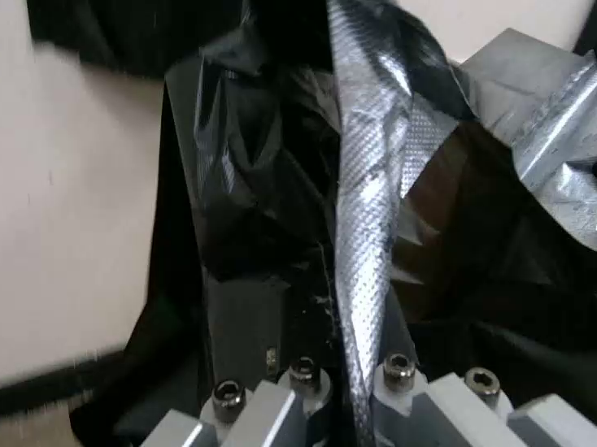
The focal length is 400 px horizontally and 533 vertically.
(1) depth of the spot at (477, 10)
[A] 23 cm [B] 47 cm [C] 33 cm
Solution: [B]
(2) Camera-to-spot at (185, 49) range?
[A] 40 cm [B] 22 cm
Solution: [A]
(3) Is the spot at (42, 158) more than 20 cm from where the picture was taken?
[A] Yes [B] No
Solution: [A]
(4) Please report how much more distance separates the camera from the spot at (81, 351) than from the spot at (84, 101).
[A] 15 cm [B] 21 cm
Solution: [A]
(5) Camera distance of the spot at (76, 17)?
[A] 38 cm [B] 57 cm
Solution: [A]
